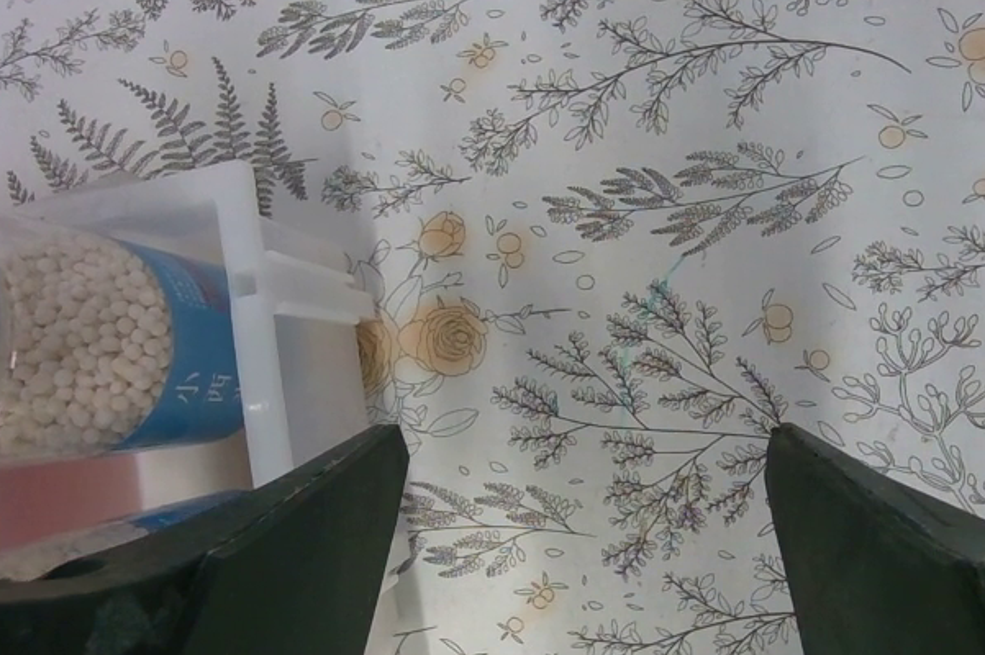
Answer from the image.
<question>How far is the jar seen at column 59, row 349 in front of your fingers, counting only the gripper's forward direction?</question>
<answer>0.015 m</answer>
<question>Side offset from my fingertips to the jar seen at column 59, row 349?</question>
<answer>left by 0.112 m</answer>
